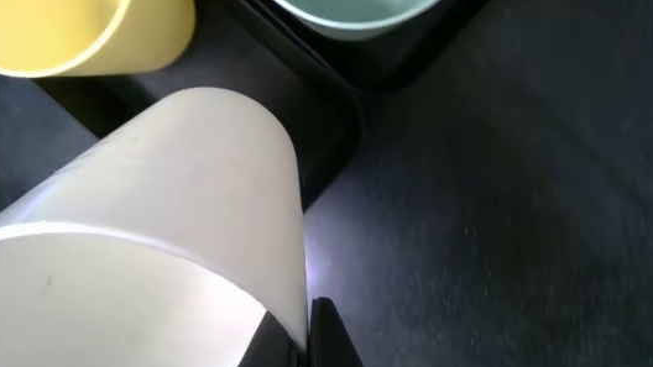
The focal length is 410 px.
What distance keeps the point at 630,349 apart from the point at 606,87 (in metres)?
0.135

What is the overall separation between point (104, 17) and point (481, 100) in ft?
0.602

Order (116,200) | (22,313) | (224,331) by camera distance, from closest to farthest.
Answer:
(116,200) < (22,313) < (224,331)

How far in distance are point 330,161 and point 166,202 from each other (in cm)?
14.2

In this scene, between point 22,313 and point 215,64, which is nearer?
point 22,313

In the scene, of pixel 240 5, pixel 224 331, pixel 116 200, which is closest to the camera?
pixel 116 200

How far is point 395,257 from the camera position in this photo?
0.209m

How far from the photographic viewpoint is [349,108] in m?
0.197

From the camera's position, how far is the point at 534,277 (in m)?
0.211

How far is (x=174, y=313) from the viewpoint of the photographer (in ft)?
0.356

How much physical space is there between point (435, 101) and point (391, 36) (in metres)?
0.037

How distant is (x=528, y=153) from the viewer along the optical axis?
0.201 metres

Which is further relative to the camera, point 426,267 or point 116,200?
point 426,267

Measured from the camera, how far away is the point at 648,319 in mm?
216

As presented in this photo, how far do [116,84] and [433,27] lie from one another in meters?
0.158

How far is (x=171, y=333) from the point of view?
0.106 meters

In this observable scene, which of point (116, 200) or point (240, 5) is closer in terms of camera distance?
point (116, 200)

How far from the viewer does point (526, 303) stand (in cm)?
21.4

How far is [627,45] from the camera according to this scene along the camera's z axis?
0.630 ft

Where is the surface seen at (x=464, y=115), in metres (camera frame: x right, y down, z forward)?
(0.065, -0.032, 0.196)

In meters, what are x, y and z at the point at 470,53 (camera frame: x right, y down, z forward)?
(0.067, -0.061, 0.192)

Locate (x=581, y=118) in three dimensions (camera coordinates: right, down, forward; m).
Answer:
(0.120, -0.031, 0.198)

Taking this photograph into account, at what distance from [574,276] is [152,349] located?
202 mm
